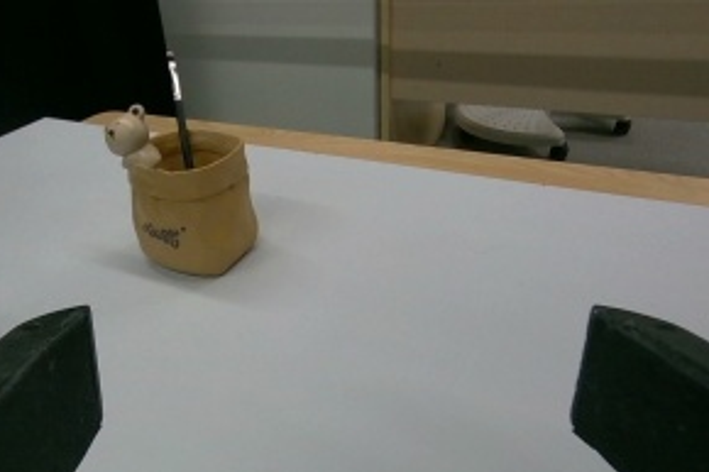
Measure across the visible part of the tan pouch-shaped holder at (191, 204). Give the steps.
True size ≈ 7.8 cm
Edge pixels: (132, 210), (251, 198)
Apparent size = √((251 − 132)² + (210 − 198)²) = 120 px
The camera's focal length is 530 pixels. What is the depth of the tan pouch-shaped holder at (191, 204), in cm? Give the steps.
Distance from the camera = focal length × true size ÷ apparent size = 530 × 7.8 ÷ 120 = 34.5 cm
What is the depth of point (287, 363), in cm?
28.2
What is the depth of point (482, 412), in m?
0.243
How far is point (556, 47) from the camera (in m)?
1.263
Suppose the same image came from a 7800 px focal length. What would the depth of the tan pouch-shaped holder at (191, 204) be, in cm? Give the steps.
Distance from the camera = focal length × true size ÷ apparent size = 7800 × 7.8 ÷ 120 = 507.0 cm
